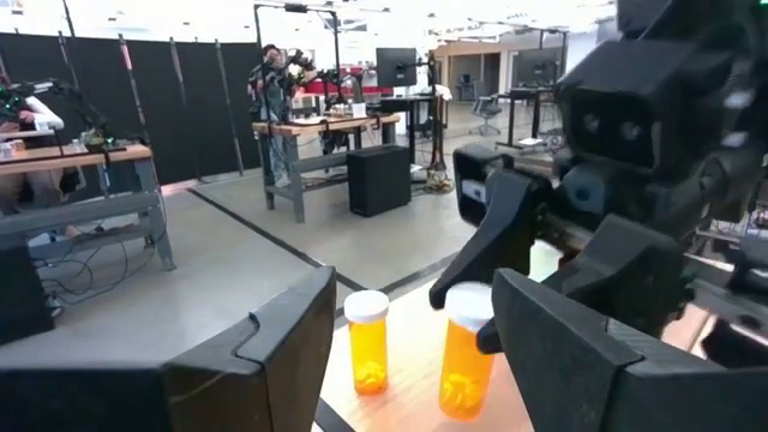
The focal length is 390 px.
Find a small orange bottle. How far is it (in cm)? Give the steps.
Position in the image: (366, 304)
Edge pixels: (366, 291), (366, 394)
Span in the image = 394 - 291 = 103 px
Actual span ≈ 6.5 cm
Distance = focal length * actual span / span in the image = 390 * 6.5 / 103 = 24.6 cm
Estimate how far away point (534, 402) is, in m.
0.085
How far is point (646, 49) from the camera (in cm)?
17.4
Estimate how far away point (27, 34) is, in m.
3.459
